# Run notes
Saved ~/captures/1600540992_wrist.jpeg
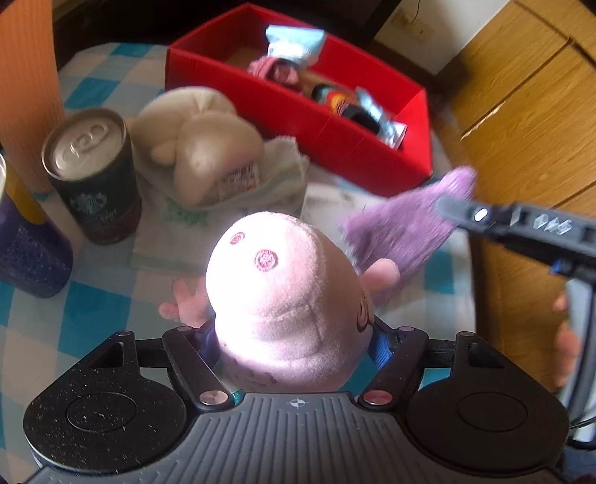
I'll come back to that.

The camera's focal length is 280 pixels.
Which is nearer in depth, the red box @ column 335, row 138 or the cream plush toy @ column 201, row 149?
The cream plush toy
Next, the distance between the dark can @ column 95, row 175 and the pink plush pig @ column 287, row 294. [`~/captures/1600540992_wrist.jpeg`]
11.4 cm
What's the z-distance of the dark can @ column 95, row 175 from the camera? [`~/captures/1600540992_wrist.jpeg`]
10.9 cm
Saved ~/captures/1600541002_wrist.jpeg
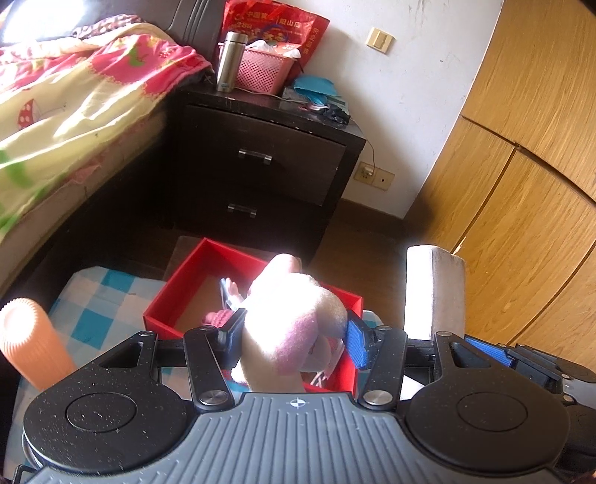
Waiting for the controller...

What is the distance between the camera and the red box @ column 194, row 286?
43.1 cm
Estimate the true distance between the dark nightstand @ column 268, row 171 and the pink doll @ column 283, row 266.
43.1 cm
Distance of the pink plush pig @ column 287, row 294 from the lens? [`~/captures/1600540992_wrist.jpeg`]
7.7 cm
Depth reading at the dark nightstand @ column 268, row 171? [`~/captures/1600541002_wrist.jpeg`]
74.3 cm
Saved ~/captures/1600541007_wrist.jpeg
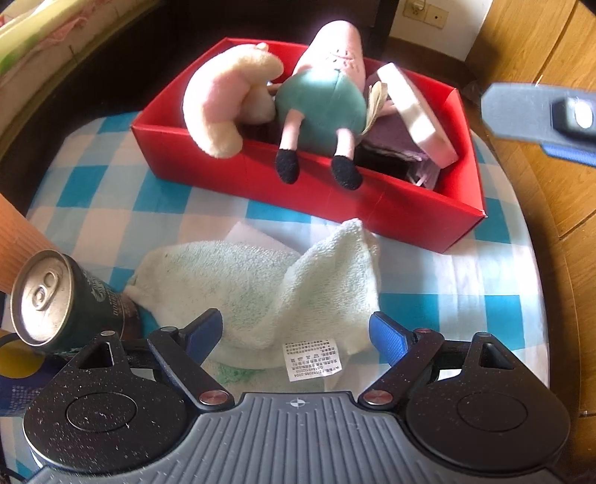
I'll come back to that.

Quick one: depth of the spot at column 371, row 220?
21.1 cm
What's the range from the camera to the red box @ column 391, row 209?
19.1 cm
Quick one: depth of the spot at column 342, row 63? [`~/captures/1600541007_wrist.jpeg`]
19.8 cm
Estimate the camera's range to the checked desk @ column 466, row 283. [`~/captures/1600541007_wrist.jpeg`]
21.4 cm
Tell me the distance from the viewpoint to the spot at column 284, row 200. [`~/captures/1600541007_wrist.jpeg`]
22.1 cm
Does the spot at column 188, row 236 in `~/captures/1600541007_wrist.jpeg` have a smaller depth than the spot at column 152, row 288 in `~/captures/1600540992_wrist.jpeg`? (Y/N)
N
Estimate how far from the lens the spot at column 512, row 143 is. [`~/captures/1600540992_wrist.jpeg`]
57.7 cm
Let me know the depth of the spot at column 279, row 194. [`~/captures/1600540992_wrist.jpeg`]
22.0 cm
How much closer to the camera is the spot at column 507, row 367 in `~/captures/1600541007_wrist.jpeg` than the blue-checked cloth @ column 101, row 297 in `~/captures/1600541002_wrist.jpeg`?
29.4 cm
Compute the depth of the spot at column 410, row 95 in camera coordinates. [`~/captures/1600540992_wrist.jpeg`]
33.1 cm
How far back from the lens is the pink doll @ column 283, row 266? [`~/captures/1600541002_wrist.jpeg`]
39.0 cm
